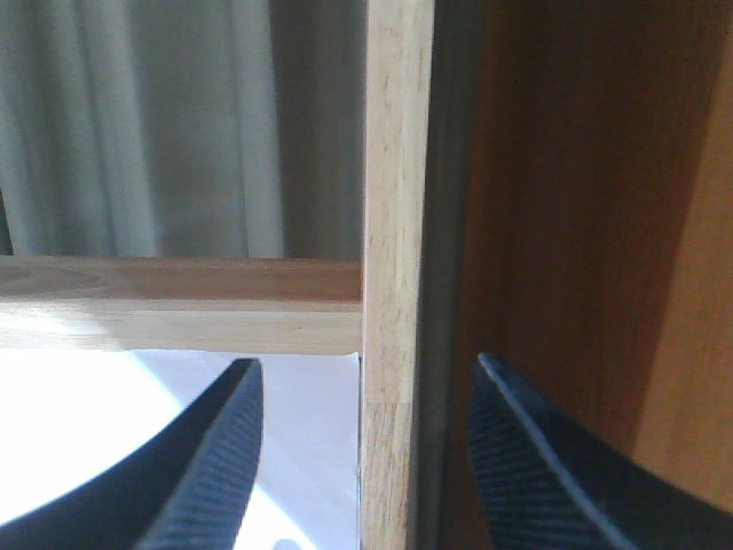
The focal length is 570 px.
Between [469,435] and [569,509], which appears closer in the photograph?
[569,509]

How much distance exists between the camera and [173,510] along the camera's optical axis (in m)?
0.068

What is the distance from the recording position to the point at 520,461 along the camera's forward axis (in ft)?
0.301

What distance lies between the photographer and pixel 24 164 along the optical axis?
59.1 cm

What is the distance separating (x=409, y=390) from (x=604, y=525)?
0.312 feet

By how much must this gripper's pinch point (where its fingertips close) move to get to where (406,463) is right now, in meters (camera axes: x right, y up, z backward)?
(0.012, -0.032, -0.049)

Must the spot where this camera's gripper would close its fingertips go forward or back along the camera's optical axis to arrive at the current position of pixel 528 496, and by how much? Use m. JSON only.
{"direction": "back", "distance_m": 0.032}

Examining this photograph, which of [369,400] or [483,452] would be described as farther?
[369,400]

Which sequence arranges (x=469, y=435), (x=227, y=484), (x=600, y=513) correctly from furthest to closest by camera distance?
(x=469, y=435)
(x=227, y=484)
(x=600, y=513)

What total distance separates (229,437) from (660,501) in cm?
6.3

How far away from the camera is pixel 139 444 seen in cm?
27.7

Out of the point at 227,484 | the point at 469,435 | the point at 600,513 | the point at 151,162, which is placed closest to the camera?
the point at 600,513

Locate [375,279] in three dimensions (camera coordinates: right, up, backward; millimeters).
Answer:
(2, -5, -139)

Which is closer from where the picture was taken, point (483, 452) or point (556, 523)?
point (556, 523)

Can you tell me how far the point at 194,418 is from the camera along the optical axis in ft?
0.298

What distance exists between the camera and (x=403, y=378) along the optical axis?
0.153 m

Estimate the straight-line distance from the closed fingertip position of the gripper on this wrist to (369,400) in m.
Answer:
0.037

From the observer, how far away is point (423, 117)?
4.88 inches

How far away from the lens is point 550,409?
9.4 centimetres

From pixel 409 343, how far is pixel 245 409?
5.7 cm

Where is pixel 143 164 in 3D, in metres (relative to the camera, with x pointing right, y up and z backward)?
(-0.229, 0.096, -0.587)

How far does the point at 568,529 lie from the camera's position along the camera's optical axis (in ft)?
0.236

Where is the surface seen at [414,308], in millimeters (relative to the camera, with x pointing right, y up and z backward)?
(12, -13, -144)

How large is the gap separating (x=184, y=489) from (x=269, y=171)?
53.0 centimetres

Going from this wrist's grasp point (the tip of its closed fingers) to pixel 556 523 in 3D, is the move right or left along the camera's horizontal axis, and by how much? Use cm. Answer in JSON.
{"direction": "right", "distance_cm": 2.5}

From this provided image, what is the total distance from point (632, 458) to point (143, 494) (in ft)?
1.020

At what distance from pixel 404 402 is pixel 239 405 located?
6.9cm
